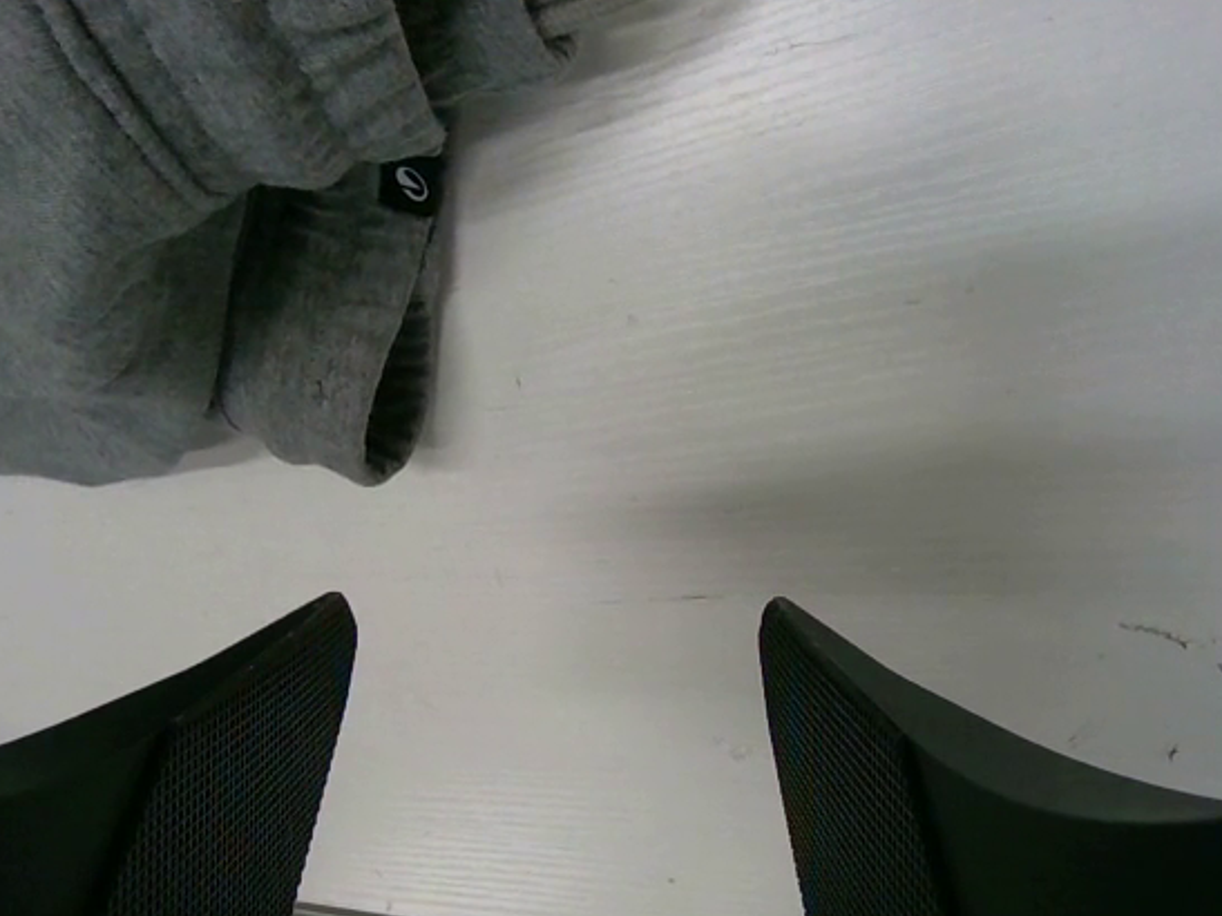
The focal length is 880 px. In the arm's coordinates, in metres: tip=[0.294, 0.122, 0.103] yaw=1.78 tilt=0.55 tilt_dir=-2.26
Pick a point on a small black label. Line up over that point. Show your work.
Small black label: at (407, 179)
Where the gripper would land: (693, 431)
Error right in the image ≈ -0.069 m
Error up in the image ≈ 0.060 m
Image right, in the arm's axes = (cos(yaw), sin(yaw)) = (cos(1.78), sin(1.78)) = (-0.208, 0.978)
Image up, in the arm's axes = (-sin(yaw), cos(yaw)) = (-0.978, -0.208)
Move = error right × image right + error up × image up = -0.069 × (-0.208, 0.978) + 0.060 × (-0.978, -0.208) = (-0.044, -0.080) m
Target = tip + move = (0.294, 0.122) + (-0.044, -0.080) = (0.250, 0.042) m
Length of the move = √((-0.044)² + (-0.080)²) = 0.091 m
Lined up before the move (within 0.02 m)? 0.091 ≥ 0.02, so no
